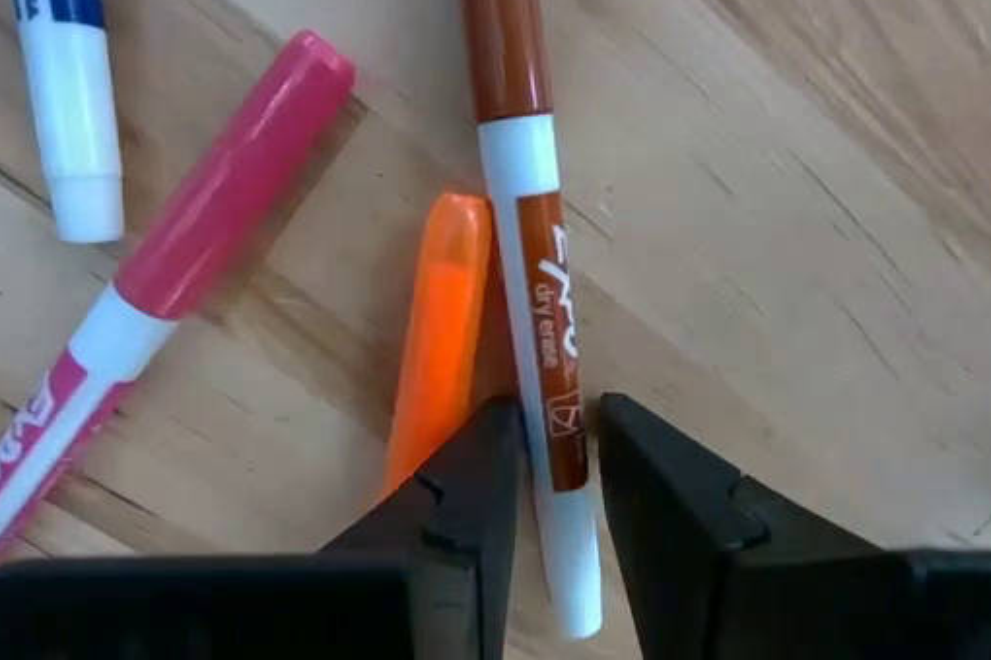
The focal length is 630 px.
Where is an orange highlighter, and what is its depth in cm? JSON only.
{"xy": [434, 330], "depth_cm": 9.6}
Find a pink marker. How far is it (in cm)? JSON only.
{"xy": [181, 274], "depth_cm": 9.3}
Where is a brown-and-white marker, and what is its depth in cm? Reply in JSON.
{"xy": [521, 175], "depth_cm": 9.0}
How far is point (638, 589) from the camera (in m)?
0.084
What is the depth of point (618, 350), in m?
0.107
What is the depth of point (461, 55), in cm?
9.4
